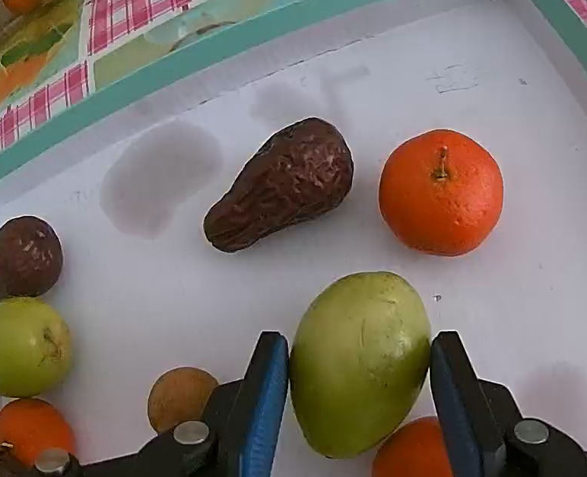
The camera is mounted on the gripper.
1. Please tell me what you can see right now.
I see my gripper around a yellowish-green fruit, with orange, brown and green fruits around it on a white surface with a teal edge and patterned cloth beyond.
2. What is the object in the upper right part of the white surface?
An orange citrus fruit, like a mandarin.
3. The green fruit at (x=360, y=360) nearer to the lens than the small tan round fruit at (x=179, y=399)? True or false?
True
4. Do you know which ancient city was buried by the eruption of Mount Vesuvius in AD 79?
Pompeii was buried by that eruption, along with nearby towns such as Herculaneum.
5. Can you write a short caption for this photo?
A gripper picks a green fruit from a scattered assortment on a white surface.
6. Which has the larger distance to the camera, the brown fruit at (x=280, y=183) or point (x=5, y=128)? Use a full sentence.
Comparing the brown fruit at (x=280, y=183) with point (x=5, y=128), the object at greater depth is point (x=5, y=128).
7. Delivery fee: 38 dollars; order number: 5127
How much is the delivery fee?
The delivery fee is 38 dollars.
